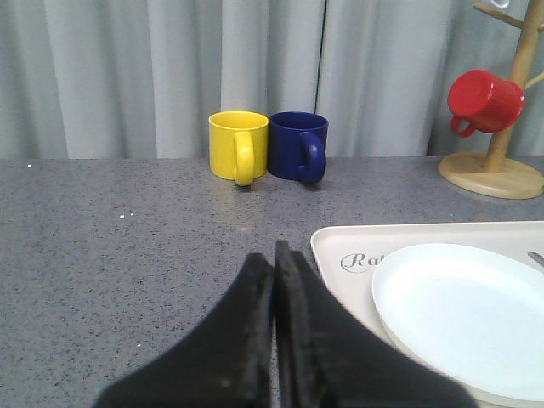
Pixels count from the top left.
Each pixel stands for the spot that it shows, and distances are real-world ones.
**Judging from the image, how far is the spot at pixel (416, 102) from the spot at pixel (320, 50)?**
About 18.1 centimetres

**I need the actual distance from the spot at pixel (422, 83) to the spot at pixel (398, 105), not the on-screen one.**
About 4.8 centimetres

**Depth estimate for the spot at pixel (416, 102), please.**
About 67.9 centimetres

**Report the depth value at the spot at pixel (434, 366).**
About 32.1 centimetres

